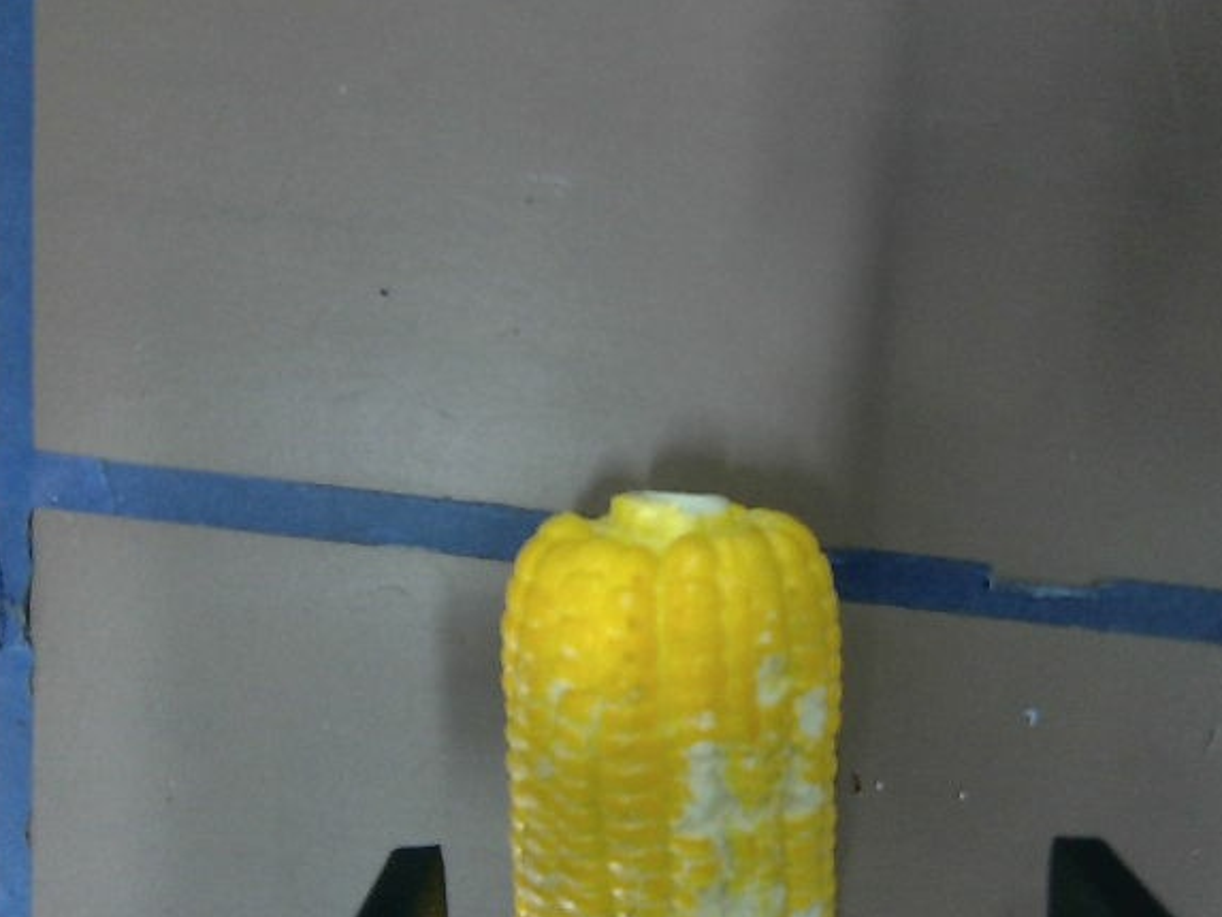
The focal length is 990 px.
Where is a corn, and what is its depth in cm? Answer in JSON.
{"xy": [672, 636], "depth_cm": 12.8}
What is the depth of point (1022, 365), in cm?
16.9
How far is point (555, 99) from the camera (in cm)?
16.2
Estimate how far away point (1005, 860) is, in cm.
18.4
